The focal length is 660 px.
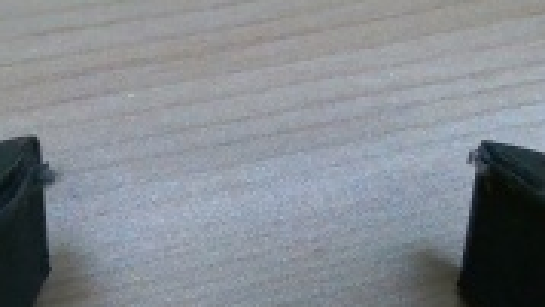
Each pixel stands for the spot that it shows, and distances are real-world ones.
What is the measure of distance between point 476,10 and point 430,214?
4.8cm

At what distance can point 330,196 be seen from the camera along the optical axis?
123 mm

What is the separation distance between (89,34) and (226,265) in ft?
0.18

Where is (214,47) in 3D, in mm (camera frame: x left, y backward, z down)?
(12, -132, -21)

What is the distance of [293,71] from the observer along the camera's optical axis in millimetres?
132

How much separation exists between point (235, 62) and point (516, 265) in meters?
0.07

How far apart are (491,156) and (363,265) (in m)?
0.04

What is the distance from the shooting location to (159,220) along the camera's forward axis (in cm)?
11.6

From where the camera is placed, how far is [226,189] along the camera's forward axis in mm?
120

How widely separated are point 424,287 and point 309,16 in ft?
0.19

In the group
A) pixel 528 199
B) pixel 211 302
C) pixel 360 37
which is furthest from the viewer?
pixel 360 37

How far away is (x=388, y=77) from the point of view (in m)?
0.13

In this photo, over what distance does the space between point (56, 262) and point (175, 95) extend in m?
0.04

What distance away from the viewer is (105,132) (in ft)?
0.40

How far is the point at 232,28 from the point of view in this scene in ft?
0.44

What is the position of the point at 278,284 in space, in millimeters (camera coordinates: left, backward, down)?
(-1, -114, 22)

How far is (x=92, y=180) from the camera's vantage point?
117 millimetres

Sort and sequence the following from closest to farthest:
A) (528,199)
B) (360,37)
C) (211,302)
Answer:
1. (528,199)
2. (211,302)
3. (360,37)

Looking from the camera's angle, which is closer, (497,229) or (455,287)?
(497,229)

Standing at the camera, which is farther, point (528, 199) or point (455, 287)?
point (455, 287)

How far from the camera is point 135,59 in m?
0.13

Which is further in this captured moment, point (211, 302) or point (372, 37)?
point (372, 37)

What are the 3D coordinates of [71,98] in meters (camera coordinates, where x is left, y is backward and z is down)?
(0.039, -0.123, -0.010)
